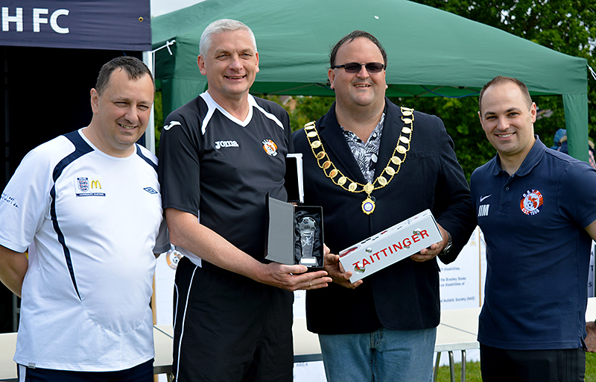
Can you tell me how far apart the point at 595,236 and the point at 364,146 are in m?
0.99

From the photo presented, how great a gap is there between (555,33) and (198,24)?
8.88 meters

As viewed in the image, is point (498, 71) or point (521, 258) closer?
point (521, 258)

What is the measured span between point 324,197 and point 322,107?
43.1 feet

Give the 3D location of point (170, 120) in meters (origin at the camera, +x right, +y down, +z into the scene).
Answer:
(-0.49, -0.27, 2.19)

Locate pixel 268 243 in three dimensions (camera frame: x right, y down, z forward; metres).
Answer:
(-0.10, 0.19, 2.00)

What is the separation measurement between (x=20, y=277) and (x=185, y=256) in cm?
61

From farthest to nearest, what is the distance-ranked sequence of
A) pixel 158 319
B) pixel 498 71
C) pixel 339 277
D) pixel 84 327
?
1. pixel 498 71
2. pixel 158 319
3. pixel 339 277
4. pixel 84 327

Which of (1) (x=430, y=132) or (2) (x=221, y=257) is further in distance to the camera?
(1) (x=430, y=132)

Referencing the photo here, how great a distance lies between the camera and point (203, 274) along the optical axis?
2.18m

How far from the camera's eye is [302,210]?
2260mm

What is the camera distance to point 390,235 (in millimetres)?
2295

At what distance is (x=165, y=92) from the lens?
4.80 metres

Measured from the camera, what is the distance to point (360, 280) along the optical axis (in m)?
2.32

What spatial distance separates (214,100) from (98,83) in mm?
443

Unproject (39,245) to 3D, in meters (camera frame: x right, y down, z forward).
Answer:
(-0.93, 0.19, 2.04)

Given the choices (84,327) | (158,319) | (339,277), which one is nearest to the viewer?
(84,327)

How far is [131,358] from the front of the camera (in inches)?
81.0

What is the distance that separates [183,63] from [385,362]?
10.3 feet

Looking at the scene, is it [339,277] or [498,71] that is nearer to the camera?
[339,277]

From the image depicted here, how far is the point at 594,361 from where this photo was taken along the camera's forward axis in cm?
540

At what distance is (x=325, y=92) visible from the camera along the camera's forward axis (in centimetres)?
775

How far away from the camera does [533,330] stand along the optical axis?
7.22 feet
